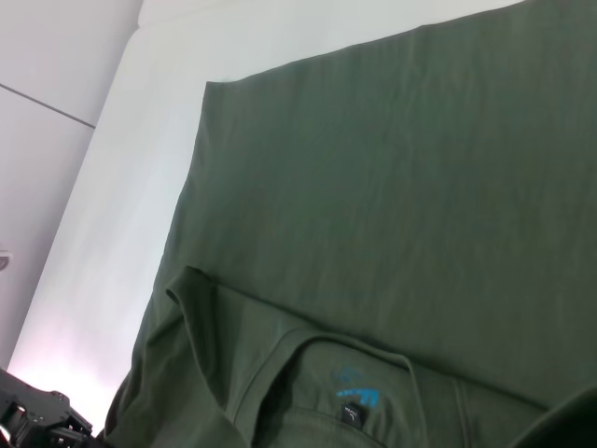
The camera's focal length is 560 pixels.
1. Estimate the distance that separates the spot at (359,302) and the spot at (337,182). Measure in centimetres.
10.1 cm
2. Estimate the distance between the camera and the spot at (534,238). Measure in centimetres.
31.0 cm
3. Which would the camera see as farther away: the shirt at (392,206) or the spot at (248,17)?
the spot at (248,17)
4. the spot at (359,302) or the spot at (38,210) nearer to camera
the spot at (359,302)
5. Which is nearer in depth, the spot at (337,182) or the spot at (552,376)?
the spot at (552,376)
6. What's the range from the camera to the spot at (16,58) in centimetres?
77.7 cm
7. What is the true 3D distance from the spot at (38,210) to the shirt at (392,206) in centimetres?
61.9 cm
